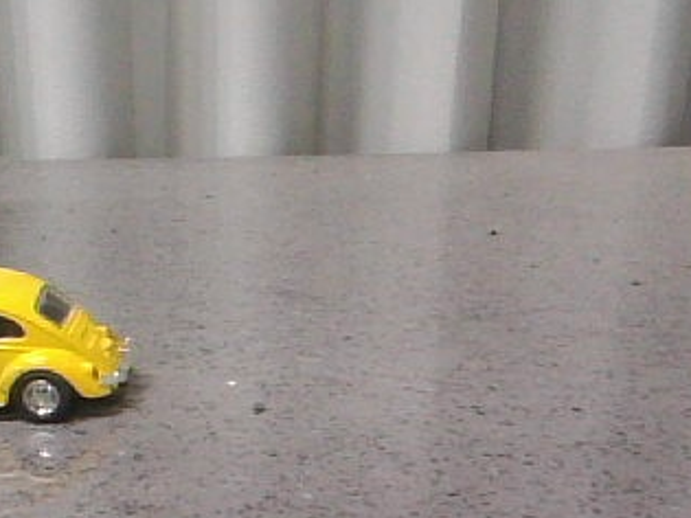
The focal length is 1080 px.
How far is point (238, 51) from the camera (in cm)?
69.7
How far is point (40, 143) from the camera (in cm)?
73.4
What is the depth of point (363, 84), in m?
0.753
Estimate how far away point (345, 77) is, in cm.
77.2
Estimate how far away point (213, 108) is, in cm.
73.3
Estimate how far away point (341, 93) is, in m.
0.783
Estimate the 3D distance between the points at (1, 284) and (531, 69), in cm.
56.9
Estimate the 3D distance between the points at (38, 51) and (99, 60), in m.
0.041
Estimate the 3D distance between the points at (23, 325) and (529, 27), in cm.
57.7
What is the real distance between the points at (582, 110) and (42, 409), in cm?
55.6
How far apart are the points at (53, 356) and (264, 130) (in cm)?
43.7
